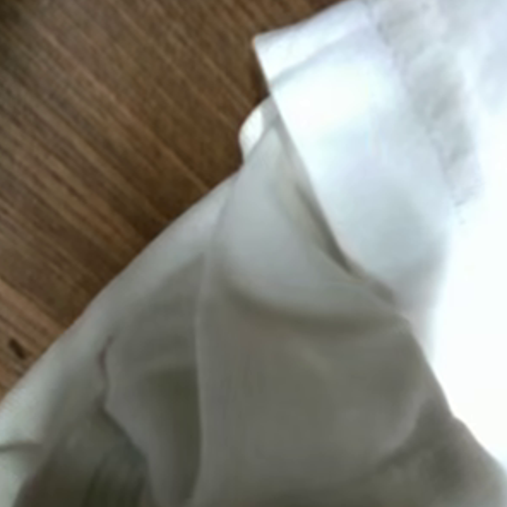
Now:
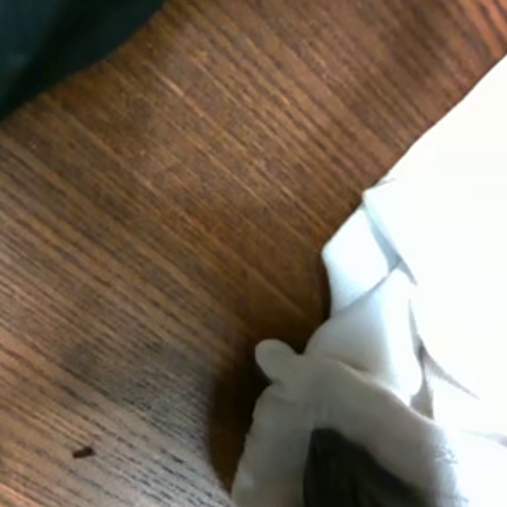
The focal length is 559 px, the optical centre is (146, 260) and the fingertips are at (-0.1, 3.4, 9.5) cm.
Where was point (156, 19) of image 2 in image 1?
out of view
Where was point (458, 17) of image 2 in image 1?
out of view
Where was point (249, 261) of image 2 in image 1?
[163, 139]
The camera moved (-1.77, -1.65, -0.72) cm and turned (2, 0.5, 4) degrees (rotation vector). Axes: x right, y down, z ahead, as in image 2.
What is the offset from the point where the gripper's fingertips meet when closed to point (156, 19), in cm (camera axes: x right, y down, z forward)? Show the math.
Match in image 1: out of view, so can't triangulate
Depth ≈ 8.8 cm
Right of the camera = (x - centre x) × depth / focal length = (156 - 146) × 8.8 / 559 = 0.2 cm
Down from the camera = (y - centre y) × depth / focal length = (19 - 260) × 8.8 / 559 = -3.8 cm
From the fingertips = (right, down, depth) - fingertips = (0.2, -3.8, 8.8) - (-0.1, 3.4, 9.5) = (0.3, -7.2, -0.7) cm
Between the fingers? no
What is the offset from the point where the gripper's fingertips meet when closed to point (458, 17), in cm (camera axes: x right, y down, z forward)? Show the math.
Match in image 1: out of view, so can't triangulate
Depth ≈ 9.4 cm
Right of the camera = (x - centre x) × depth / focal length = (458 - 146) × 9.4 / 559 = 5.2 cm
Down from the camera = (y - centre y) × depth / focal length = (17 - 260) × 9.4 / 559 = -4.1 cm
From the fingertips = (right, down, depth) - fingertips = (5.2, -4.1, 9.4) - (-0.1, 3.4, 9.5) = (5.3, -7.5, -0.1) cm
Between the fingers? no
